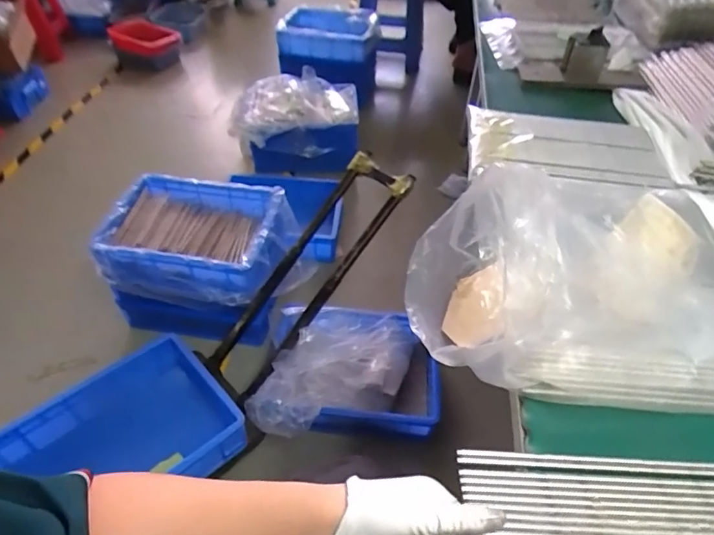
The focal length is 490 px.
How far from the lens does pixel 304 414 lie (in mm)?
1043

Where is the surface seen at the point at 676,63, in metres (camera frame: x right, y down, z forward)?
(0.530, -0.339, 0.818)

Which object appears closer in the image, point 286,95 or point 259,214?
point 259,214

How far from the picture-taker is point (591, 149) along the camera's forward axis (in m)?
0.675

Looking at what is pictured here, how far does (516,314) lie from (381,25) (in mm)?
1913

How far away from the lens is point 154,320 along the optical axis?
49.73 inches

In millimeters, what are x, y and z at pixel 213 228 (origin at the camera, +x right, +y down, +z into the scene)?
(-355, -96, 1215)

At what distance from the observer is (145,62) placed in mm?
1750

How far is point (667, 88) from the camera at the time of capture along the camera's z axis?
2.626 feet

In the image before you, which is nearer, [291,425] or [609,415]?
[609,415]

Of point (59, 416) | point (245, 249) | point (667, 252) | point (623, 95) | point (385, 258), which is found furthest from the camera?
point (385, 258)

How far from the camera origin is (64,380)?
3.937 ft

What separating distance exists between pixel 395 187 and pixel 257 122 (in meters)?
0.686

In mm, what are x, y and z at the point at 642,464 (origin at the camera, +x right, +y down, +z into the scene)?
(228, 157, 394)

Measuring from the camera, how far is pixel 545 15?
2.960ft

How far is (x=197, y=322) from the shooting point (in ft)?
4.075

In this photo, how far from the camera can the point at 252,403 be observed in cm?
105.9

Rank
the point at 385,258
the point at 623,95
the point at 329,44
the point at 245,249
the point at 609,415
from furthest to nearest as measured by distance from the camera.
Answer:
the point at 329,44 → the point at 385,258 → the point at 245,249 → the point at 623,95 → the point at 609,415

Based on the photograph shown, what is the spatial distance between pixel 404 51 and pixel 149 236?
1.554 m

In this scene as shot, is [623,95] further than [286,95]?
No

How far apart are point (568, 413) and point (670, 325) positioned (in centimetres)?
12.4

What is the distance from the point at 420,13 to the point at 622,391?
7.854 feet

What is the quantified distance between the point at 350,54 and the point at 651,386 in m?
1.739
